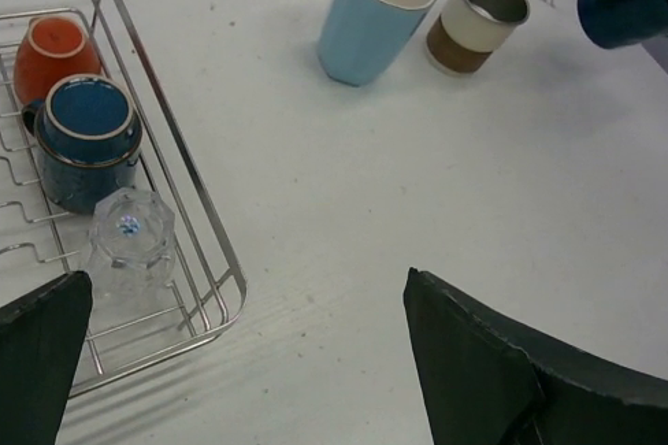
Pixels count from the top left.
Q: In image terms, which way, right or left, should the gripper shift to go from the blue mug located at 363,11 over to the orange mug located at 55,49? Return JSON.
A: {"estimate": "left"}
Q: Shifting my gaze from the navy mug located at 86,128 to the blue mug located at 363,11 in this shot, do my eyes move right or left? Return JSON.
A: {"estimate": "right"}
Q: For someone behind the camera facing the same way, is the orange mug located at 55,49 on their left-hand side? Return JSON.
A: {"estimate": "yes"}
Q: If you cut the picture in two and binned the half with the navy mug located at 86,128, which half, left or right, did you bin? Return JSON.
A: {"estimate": "left"}
